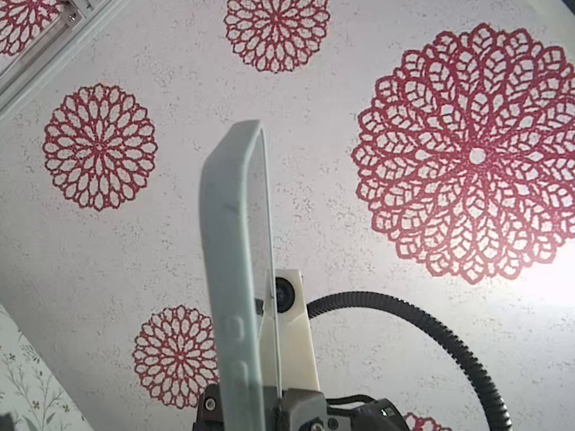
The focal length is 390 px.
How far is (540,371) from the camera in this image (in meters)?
0.77

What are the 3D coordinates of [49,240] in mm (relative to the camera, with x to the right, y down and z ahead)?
(-427, 43, 628)

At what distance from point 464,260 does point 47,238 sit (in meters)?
0.71

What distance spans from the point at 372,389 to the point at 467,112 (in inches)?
17.90

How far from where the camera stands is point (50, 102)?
2.029 ft

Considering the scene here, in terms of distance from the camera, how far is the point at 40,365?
1.821 feet

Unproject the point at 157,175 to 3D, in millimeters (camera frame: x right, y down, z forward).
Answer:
(-230, -66, 655)

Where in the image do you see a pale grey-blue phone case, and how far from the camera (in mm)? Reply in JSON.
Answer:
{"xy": [236, 289], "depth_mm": 96}

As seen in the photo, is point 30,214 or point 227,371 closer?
point 227,371

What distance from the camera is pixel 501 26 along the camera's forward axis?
732mm

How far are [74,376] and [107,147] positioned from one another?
1.297ft

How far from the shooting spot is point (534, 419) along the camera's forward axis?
767 mm

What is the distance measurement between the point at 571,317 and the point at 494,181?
235mm

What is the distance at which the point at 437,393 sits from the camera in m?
0.74

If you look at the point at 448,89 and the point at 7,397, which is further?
the point at 448,89

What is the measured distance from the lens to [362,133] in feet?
2.31

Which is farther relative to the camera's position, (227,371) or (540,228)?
(540,228)

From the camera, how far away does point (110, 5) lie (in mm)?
617
